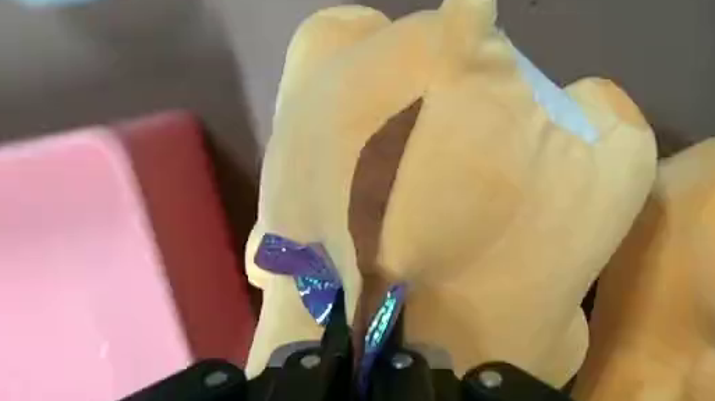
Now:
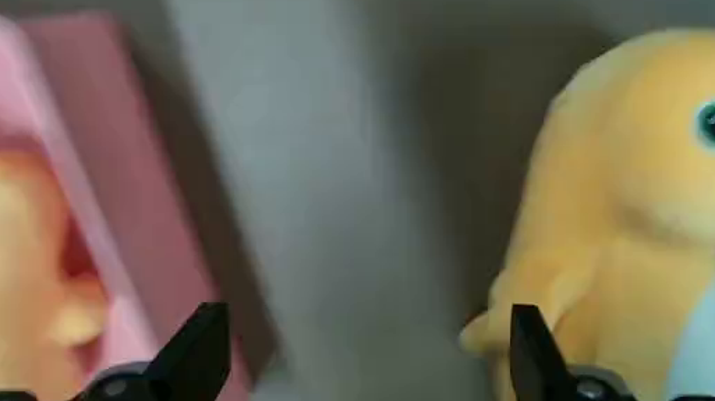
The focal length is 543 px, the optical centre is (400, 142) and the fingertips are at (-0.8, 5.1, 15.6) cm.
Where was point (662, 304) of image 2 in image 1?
out of view
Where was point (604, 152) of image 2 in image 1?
[689, 260]
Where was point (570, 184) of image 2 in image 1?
[652, 292]
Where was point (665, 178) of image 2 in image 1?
out of view
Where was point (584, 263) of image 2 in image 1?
[671, 378]
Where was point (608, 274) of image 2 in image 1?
[698, 391]
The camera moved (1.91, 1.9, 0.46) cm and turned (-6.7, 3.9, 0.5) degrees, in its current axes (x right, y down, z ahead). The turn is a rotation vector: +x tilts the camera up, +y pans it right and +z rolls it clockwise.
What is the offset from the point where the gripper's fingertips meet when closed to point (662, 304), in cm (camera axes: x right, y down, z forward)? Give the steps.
Same point in image 1: out of view, so can't triangulate
Estimated depth: about 26.2 cm
Right of the camera: about 12.8 cm
Down from the camera: about 7.9 cm
From the fingertips = (right, down, depth) - fingertips = (12.8, 7.9, 26.2) - (-0.8, 5.1, 15.6) = (13.6, 2.8, 10.6) cm
Would closing now pinch that exact spot? no
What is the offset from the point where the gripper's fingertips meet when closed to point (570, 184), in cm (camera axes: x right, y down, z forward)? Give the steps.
Same point in image 1: (652, 292)
Lens distortion: small
With the camera's turn undone = (652, 292) rotated by (6.7, -3.9, -0.5) degrees = (604, 220)
Shift in y = 220 - 184 = 36 px
Pixels from centre = 220 - 142 = 78 px
Depth = (focal length * move down - pixels from centre * move ahead) / shift = (543 * 1.9 - 78 * 0.46) / 36 = (1031.7 - 35.88) / 36 = 995.82 / 36 = 27.7 cm
Right of the camera = (x - centre x) * depth / focal length = (570 - 400) * 27.7 / 543 = 8.7 cm
Down from the camera = (y - centre y) * depth / focal length = (184 - 142) * 27.7 / 543 = 2.1 cm
From the fingertips = (right, down, depth) - fingertips = (8.7, 2.1, 27.7) - (-0.8, 5.1, 15.6) = (9.5, -3.0, 12.1) cm
Would closing now pinch that exact spot? no
